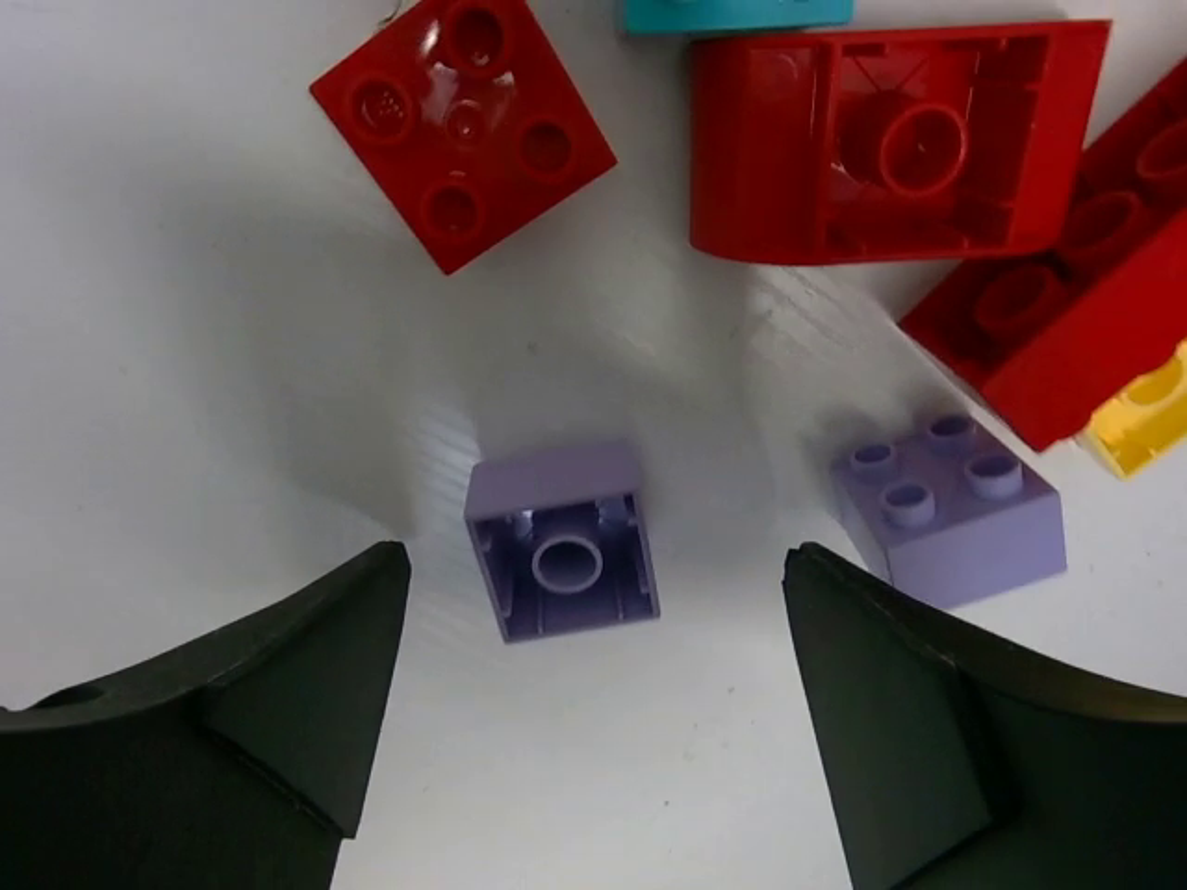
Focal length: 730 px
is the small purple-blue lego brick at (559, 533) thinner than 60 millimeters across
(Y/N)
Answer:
Y
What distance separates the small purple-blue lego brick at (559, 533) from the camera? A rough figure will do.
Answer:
137 millimeters
